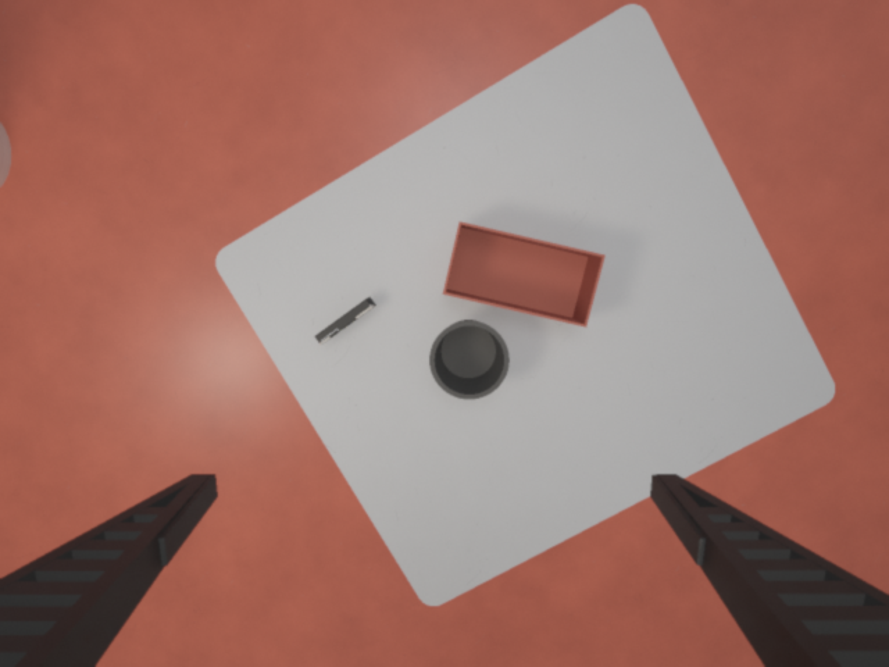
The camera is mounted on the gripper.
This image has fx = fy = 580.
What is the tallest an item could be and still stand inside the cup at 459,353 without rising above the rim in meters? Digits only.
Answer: 0.045
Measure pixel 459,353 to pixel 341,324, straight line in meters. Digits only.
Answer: 0.106
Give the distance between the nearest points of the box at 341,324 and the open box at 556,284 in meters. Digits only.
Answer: 0.061
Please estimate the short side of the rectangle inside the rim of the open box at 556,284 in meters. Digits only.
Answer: 0.054
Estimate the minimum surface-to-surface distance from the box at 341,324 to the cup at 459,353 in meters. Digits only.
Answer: 0.060
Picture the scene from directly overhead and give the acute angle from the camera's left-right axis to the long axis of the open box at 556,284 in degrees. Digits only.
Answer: 13
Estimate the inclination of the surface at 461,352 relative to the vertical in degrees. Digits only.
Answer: 90
